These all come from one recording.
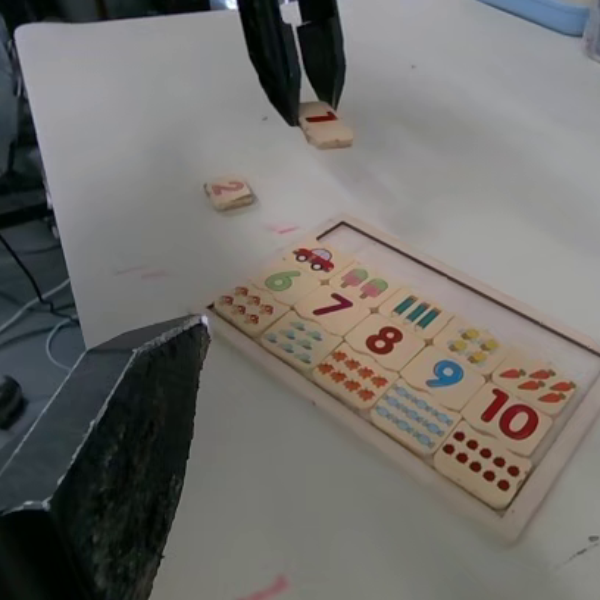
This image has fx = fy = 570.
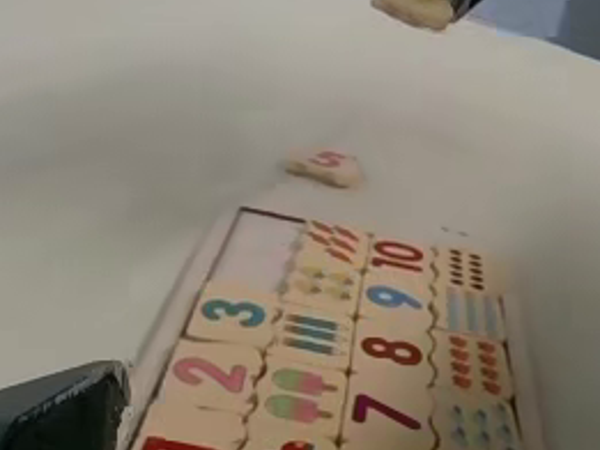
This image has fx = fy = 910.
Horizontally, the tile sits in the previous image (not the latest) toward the right.
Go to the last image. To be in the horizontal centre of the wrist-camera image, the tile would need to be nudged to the right.
